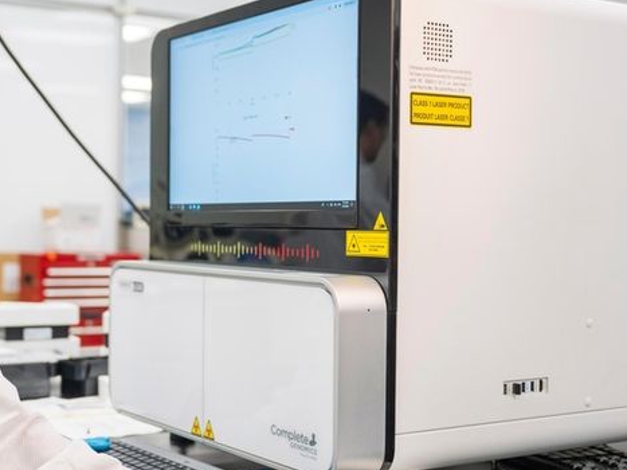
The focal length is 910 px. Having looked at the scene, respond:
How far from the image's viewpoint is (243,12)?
118cm

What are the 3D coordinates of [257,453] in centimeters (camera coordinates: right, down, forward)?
(-7, 25, 105)

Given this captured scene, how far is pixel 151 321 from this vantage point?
1234 millimetres

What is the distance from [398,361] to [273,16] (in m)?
0.46

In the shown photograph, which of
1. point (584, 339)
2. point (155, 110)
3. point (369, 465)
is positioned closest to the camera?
point (369, 465)

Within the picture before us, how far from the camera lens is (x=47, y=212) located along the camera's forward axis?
438cm

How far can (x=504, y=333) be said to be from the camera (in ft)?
3.51

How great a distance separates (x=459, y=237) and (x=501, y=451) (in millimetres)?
258

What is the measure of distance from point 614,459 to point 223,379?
0.50 meters

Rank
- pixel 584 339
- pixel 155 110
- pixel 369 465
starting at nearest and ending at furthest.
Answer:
pixel 369 465 < pixel 584 339 < pixel 155 110

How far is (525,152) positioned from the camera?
43.0 inches

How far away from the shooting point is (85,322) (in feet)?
12.7

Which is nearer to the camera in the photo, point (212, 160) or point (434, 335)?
point (434, 335)

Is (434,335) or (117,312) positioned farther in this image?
(117,312)

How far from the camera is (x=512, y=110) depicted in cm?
108

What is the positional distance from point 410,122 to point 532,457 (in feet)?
1.58

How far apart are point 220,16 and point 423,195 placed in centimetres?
41

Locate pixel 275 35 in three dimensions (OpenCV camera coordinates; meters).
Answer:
(-0.05, -0.25, 1.13)

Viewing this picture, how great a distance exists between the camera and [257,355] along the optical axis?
1046 millimetres

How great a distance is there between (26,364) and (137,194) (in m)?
3.29

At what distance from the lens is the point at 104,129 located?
465 centimetres

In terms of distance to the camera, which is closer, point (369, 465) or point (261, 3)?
point (369, 465)

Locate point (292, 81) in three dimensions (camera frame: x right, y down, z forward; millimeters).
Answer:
(-27, -188, 1112)
